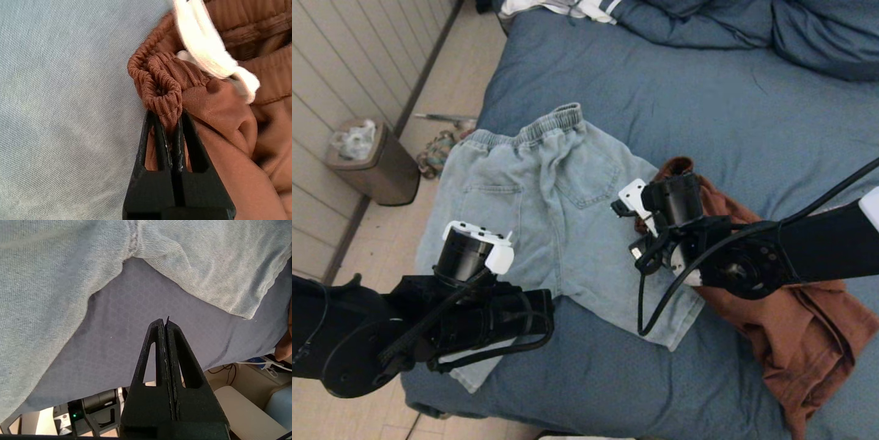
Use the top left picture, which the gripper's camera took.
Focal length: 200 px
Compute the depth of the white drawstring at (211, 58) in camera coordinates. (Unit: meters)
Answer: 0.129 meters
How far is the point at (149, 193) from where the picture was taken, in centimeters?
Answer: 7.2 centimeters
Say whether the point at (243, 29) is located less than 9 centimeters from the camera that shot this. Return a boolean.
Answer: false
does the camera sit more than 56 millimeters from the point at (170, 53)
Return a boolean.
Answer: true
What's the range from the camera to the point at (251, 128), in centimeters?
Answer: 14.1 centimeters
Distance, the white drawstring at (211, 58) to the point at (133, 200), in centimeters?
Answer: 10.1 centimeters
